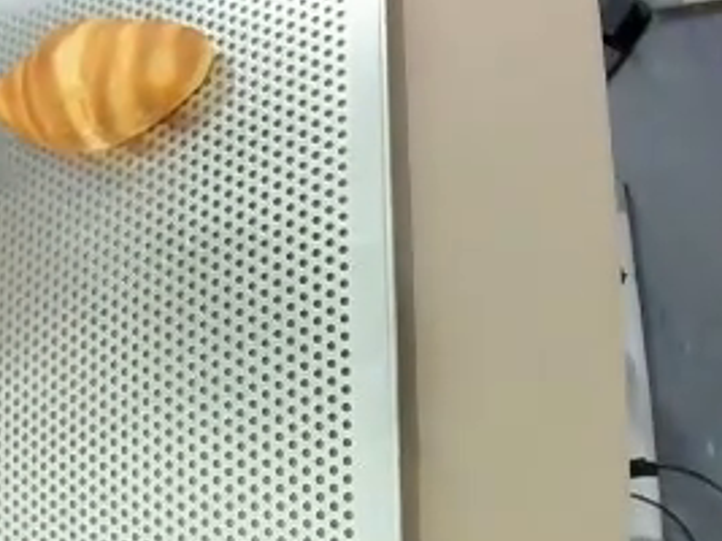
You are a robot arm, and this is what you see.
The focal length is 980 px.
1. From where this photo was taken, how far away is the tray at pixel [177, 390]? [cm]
That's 48.2 cm.
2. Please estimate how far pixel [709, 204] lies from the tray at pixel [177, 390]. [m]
My estimate is 0.960 m.
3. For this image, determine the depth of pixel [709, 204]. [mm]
Around 1250 mm.
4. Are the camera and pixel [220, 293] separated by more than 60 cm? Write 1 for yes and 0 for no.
0
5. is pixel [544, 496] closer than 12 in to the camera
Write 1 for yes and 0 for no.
0
